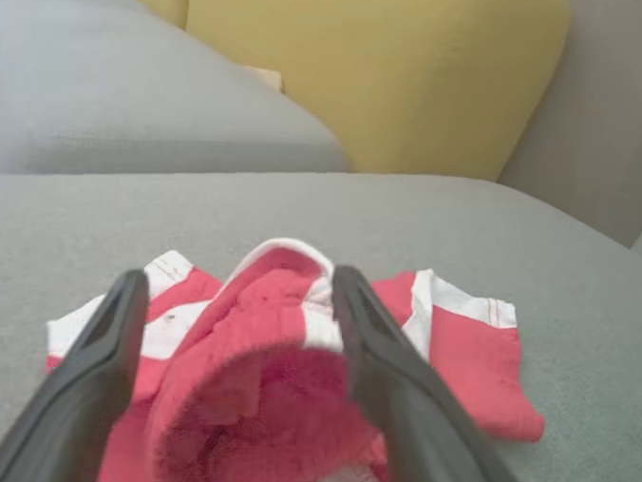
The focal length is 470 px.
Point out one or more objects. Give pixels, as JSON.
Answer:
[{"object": "red-and-white garment", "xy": [244, 394]}]

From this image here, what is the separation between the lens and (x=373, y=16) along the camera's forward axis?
2.778 ft

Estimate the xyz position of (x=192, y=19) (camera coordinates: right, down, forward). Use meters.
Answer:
(-0.431, -0.751, 1.512)

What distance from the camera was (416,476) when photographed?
6.6 cm

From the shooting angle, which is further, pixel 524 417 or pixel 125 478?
pixel 524 417

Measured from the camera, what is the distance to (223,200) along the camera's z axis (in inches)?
16.04

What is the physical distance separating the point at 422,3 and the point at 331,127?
0.27 meters

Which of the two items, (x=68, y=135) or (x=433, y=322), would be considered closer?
(x=433, y=322)

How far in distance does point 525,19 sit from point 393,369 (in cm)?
85.9

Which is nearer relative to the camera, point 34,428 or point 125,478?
point 34,428

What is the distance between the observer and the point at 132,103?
642 millimetres

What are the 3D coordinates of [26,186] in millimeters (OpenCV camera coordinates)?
(-241, -45, 344)

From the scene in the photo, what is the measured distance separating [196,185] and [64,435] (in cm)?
38.6

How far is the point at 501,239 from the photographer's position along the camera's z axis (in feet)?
1.69

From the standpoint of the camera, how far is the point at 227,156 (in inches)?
26.80

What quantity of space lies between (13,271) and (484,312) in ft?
1.03

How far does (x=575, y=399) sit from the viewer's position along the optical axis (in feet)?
1.06

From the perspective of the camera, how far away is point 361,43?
869 mm
